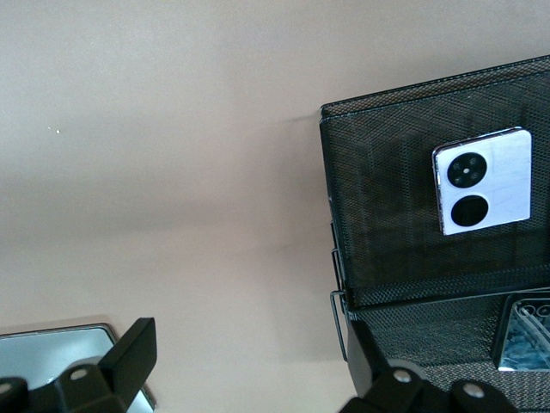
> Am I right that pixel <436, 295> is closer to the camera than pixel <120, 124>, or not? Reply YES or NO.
YES
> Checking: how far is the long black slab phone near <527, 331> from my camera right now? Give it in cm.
About 27.5 cm
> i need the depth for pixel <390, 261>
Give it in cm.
About 34.7 cm
